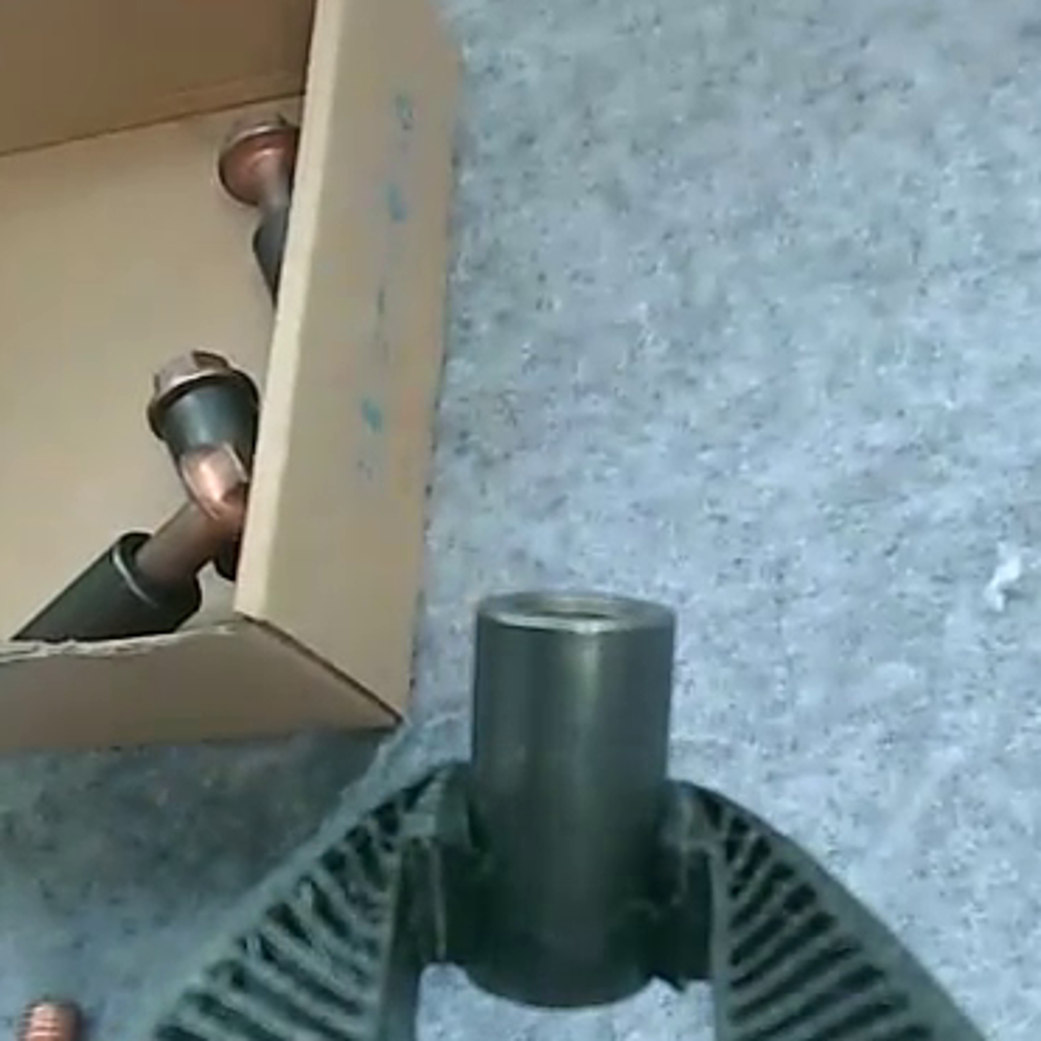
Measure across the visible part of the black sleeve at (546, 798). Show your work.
True span ≈ 1.8 cm
Edge pixels: (466, 795), (660, 804)
Span in pixels = √((660 − 466)² + (804 − 795)²) = 194 px
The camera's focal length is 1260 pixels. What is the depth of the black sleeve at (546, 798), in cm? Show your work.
Depth = focal length × true span ÷ span in pixels = 1260 × 1.8 ÷ 194 = 11.7 cm
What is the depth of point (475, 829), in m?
0.117
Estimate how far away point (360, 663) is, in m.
0.200
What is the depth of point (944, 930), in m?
0.182
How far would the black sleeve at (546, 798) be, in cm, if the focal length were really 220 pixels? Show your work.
Depth = focal length × true span ÷ span in pixels = 220 × 1.8 ÷ 194 = 2.0 cm
